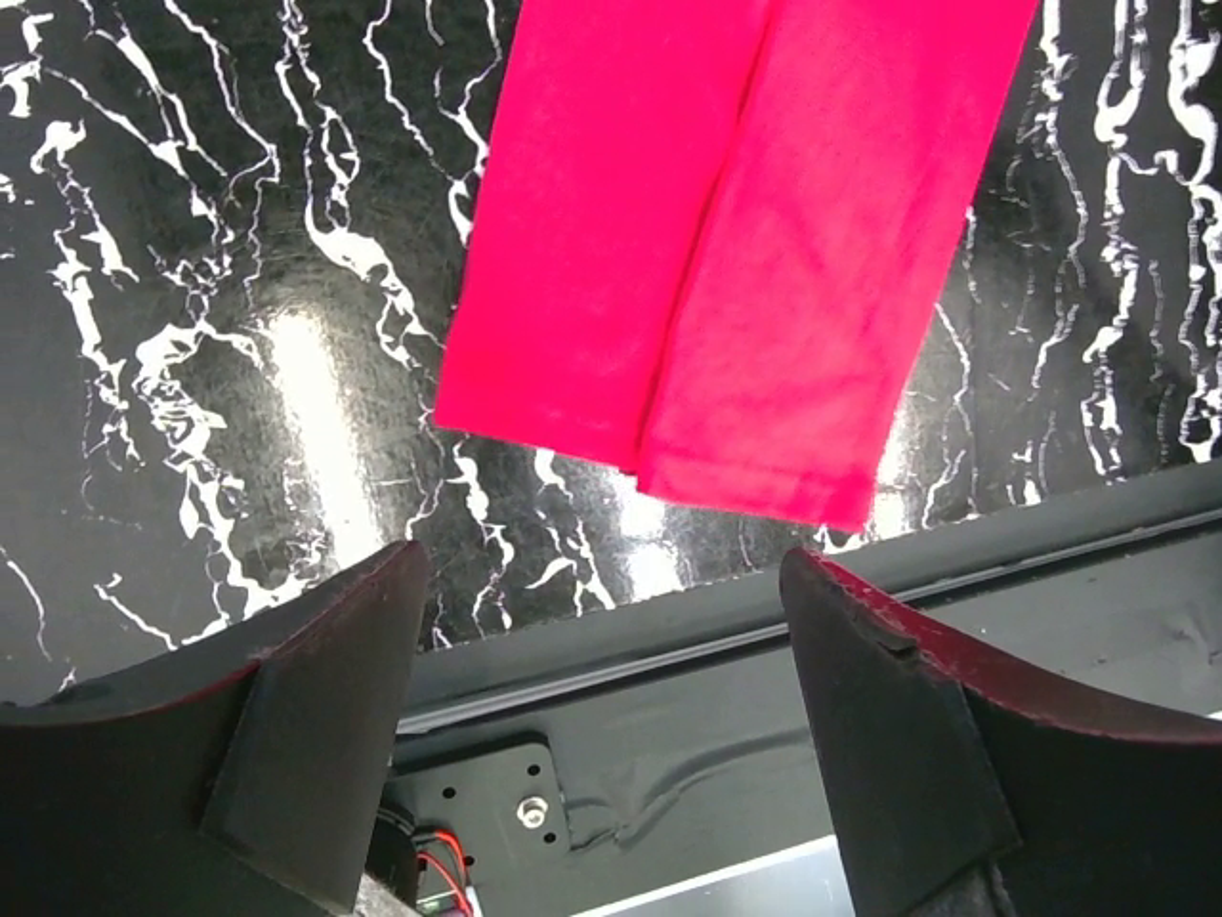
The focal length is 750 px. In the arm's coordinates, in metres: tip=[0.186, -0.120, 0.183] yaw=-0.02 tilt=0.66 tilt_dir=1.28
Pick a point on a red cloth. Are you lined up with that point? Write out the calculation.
Red cloth: at (728, 190)
Going straight down, the gripper lands at: (525, 417)
Error right in the image ~ 0.083 m
Error up in the image ~ 0.093 m
Image right, in the arm's axes = (cos(yaw), sin(yaw)) = (cos(-0.02), sin(-0.02)) = (1.000, -0.020)
Image up, in the arm's axes = (-sin(yaw), cos(yaw)) = (0.020, 1.000)
Move = error right * image right + error up * image up = 0.083 * (1.000, -0.020) + 0.093 * (0.020, 1.000) = (0.085, 0.091) m
New position = tip + move = (0.186, -0.120) + (0.085, 0.091) = (0.271, -0.029) m
Length of the move = sqrt(0.085**2 + 0.091**2) = 0.125 m
Lined up (within 0.02 m)? 0.125 >= 0.02, so no
